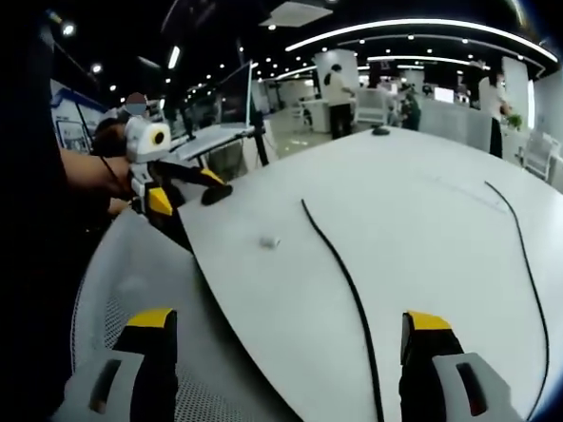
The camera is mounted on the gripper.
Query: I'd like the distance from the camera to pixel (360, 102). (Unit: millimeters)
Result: Roughly 2565 mm from the viewpoint.
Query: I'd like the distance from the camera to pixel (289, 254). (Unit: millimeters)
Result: Roughly 329 mm from the viewpoint.
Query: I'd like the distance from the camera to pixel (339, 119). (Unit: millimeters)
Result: Roughly 3248 mm from the viewpoint.
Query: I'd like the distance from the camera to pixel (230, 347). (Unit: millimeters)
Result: Roughly 209 mm from the viewpoint.
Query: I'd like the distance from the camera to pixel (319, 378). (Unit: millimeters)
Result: Roughly 155 mm from the viewpoint.
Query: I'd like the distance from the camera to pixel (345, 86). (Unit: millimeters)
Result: Roughly 2825 mm from the viewpoint.
